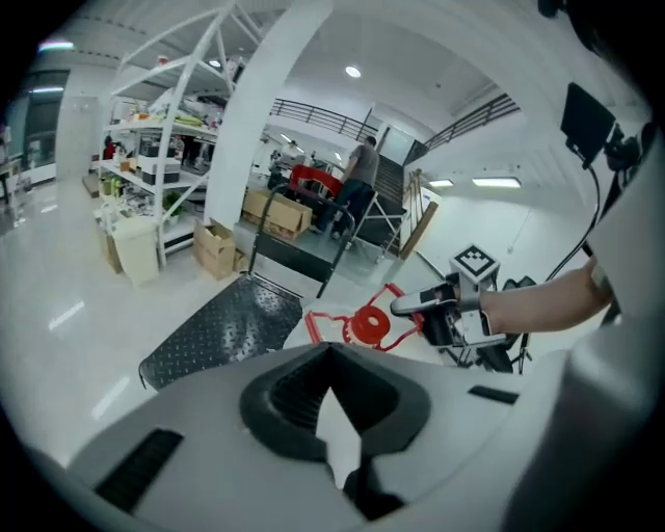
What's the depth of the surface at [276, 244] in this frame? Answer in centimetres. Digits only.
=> 89.6
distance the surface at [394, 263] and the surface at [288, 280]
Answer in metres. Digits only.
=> 1.811
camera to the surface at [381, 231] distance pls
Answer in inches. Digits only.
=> 75.9
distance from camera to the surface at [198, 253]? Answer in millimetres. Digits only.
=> 1081
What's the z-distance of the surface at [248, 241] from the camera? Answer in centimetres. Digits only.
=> 135.6
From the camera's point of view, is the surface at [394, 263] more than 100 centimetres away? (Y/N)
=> Y
